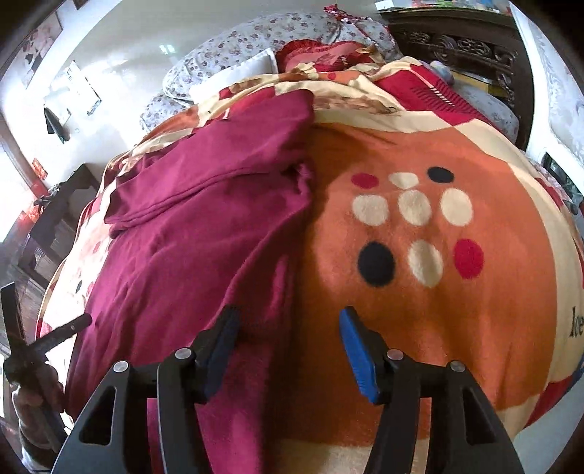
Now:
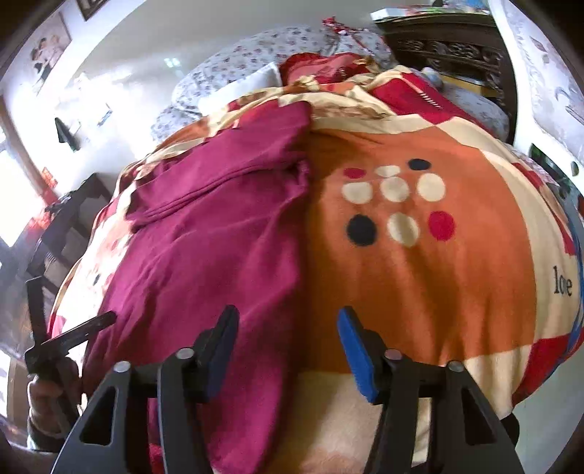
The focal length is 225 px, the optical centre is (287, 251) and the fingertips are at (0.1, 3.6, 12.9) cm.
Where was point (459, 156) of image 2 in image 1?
[485, 169]
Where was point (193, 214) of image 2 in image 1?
[173, 222]
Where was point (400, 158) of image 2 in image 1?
[418, 165]
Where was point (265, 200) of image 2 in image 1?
[257, 212]
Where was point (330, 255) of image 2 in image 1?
[337, 294]
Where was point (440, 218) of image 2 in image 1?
[467, 248]
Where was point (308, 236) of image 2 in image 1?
[310, 269]
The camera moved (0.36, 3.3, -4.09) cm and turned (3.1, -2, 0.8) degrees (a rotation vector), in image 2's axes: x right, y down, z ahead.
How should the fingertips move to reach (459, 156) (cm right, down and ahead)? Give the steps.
Match in image 1: (485, 169)
Lens distortion: too large to triangulate
Depth by eye ≈ 19.3 cm
Right of the camera ≈ 20.6 cm
Down from the camera ≈ -11.5 cm
Offset = (right, down, depth) − fingertips = (20.6, -11.5, 19.3) − (0.1, 3.6, 12.9) = (20.5, -15.1, 6.4) cm
Would closing now pinch that exact spot? no
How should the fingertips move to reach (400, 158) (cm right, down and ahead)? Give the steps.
Match in image 1: (418, 165)
Lens distortion: too large to triangulate
Depth by eye ≈ 23.9 cm
Right of the camera ≈ 14.1 cm
Down from the camera ≈ -11.7 cm
Offset = (right, down, depth) − fingertips = (14.1, -11.7, 23.9) − (0.1, 3.6, 12.9) = (14.0, -15.3, 11.0) cm
Would closing now pinch that exact spot? no
